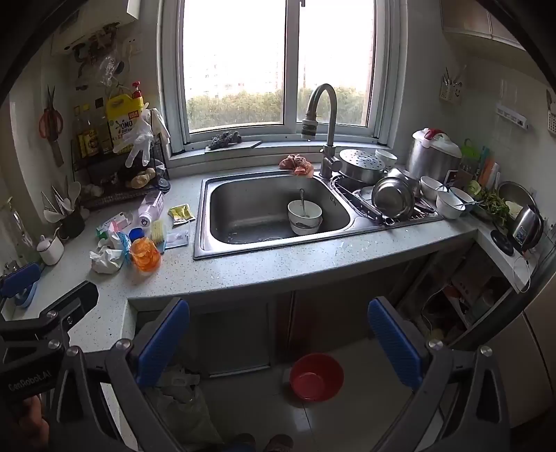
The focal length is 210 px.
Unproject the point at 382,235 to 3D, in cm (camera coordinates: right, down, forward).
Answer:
(26.5, -0.4, 50.5)

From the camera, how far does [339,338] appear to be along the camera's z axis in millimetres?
861

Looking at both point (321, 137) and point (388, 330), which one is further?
point (321, 137)

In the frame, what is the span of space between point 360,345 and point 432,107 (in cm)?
137.0

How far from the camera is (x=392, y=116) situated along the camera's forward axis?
0.85 meters

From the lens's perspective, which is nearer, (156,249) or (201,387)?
(156,249)

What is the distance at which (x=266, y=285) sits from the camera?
403mm

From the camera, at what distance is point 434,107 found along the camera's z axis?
30.13 inches

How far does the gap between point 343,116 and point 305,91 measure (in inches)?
9.75

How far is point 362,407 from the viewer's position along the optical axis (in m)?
0.73

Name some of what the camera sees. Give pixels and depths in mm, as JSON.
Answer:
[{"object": "tissue", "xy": [106, 261], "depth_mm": 371}, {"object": "red basin", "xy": [316, 377], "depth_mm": 831}]

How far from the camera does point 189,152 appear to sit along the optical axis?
0.77 metres

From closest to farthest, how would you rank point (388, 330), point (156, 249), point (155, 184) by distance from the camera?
1. point (388, 330)
2. point (156, 249)
3. point (155, 184)

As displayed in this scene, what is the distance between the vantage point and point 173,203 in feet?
2.01

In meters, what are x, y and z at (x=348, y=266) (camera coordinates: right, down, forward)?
(0.146, 0.063, 0.435)

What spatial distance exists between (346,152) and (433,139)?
39.4cm

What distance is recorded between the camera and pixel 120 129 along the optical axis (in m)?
0.50

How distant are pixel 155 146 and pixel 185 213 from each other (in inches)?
13.76
